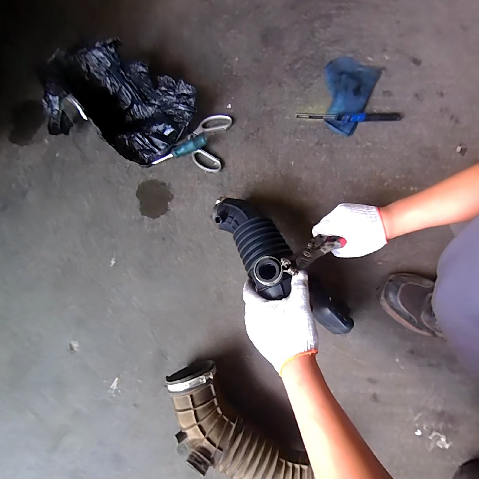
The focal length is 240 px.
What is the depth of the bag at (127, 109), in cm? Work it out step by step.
Edge pixels: (39, 72), (190, 123)
Actual span ≈ 41.3 cm
Span in pixels = sqrt((190 - 39)^2 + (123 - 72)^2) = 159 px
Depth = focal length * actual span / span in pixels = 240 * 41.3 / 159 = 62.3 cm
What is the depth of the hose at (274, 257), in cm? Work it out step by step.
Edge pixels: (222, 198), (336, 334)
Actual span ≈ 34.1 cm
Span in pixels = sqrt((336 - 222)^2 + (334 - 198)^2) = 177 px
Depth = focal length * actual span / span in pixels = 240 * 34.1 / 177 = 46.2 cm
